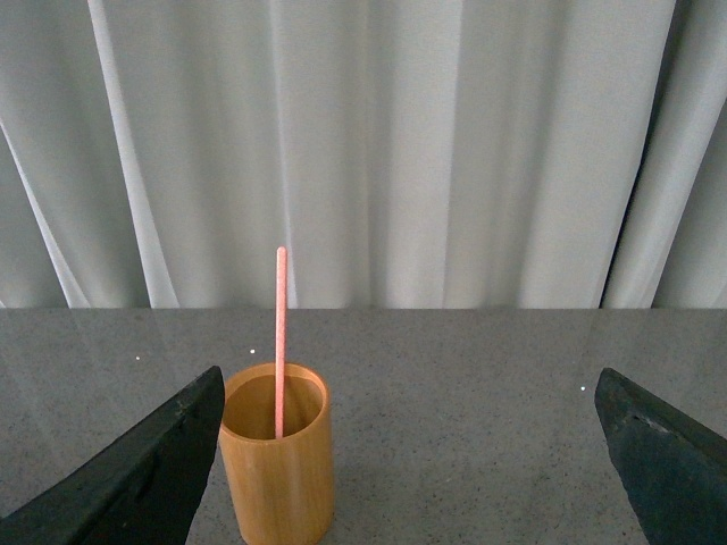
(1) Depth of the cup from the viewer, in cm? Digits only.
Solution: 30.3
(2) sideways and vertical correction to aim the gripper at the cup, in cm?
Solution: 6.5 to the left, 19.9 down
